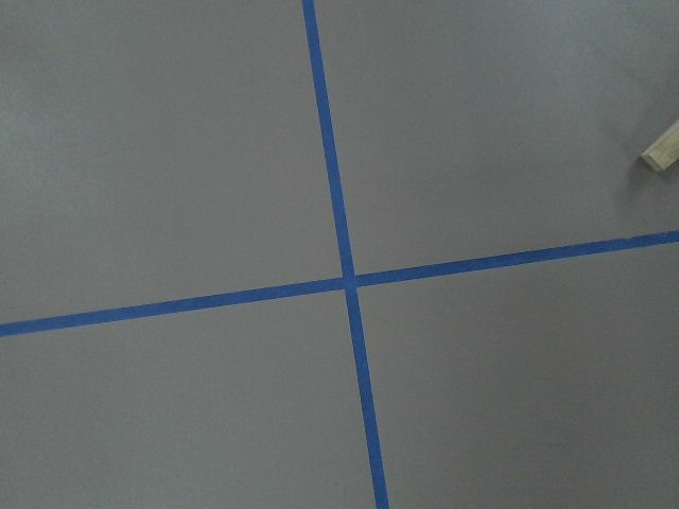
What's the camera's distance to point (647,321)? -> 39.4 centimetres.
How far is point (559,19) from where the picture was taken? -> 40.7 centimetres.
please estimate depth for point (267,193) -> 39.4 centimetres.
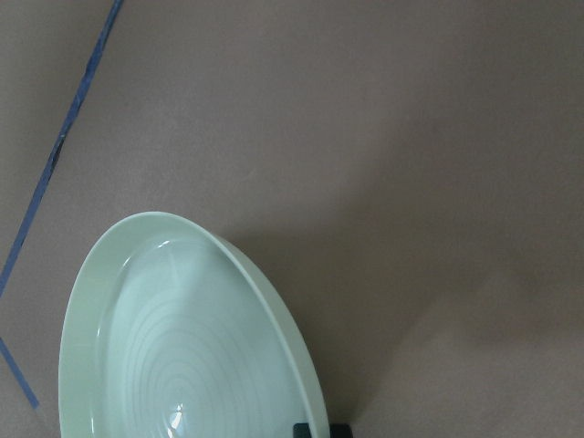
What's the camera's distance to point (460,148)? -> 16.2 centimetres.
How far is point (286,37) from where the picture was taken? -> 19.8 centimetres.
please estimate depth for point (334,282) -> 19.0 centimetres.
